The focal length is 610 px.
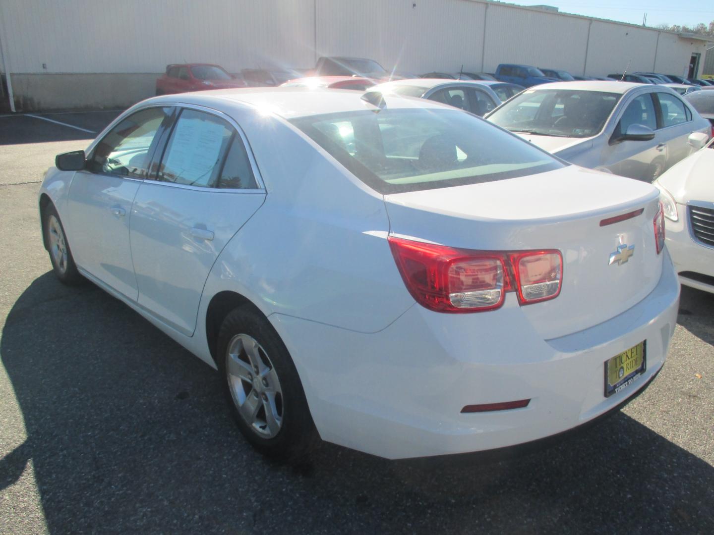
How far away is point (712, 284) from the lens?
4.33 metres

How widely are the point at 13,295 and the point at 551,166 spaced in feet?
13.4

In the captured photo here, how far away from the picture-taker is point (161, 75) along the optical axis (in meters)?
22.8

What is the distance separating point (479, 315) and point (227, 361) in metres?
1.37

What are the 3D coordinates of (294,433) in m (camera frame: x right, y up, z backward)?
(-0.26, -0.69, -2.55)

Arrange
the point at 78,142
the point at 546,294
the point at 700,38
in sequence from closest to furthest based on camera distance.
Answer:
the point at 546,294 → the point at 78,142 → the point at 700,38

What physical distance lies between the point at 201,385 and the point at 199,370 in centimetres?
20

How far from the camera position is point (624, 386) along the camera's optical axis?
7.89 feet

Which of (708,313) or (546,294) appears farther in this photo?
(708,313)

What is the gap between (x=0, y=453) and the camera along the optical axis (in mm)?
2828

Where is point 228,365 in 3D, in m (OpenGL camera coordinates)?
(-0.61, -0.47, -2.91)

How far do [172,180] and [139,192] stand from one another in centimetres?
32

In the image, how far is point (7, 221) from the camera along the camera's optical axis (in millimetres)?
6980

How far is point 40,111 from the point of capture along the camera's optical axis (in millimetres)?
20812

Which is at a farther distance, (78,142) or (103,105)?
(103,105)

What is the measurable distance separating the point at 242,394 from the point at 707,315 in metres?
3.59

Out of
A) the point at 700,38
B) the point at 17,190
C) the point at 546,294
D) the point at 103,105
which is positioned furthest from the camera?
the point at 700,38

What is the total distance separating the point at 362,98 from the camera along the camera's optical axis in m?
3.32

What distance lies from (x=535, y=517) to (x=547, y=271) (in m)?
1.04

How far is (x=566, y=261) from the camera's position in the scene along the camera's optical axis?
2.16 meters

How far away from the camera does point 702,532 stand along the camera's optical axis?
2.36 m

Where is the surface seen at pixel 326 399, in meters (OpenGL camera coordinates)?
(-0.12, -0.50, -2.33)

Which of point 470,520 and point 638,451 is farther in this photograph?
point 638,451
